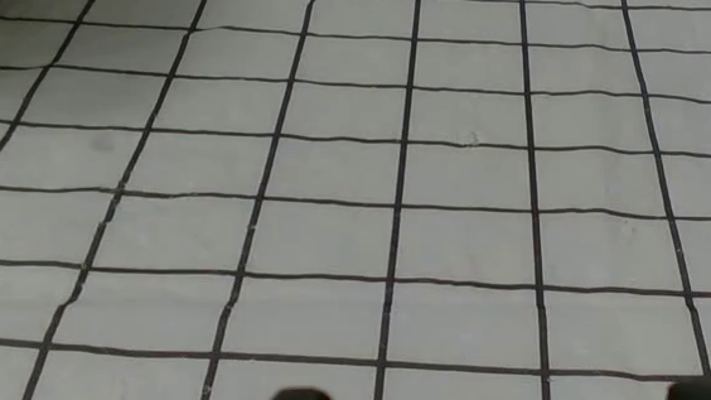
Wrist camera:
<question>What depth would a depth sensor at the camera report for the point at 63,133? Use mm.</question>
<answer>455 mm</answer>
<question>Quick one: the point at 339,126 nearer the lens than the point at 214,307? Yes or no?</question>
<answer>No</answer>
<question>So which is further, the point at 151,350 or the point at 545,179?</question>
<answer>The point at 545,179</answer>
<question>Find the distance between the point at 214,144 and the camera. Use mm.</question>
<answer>450 mm</answer>
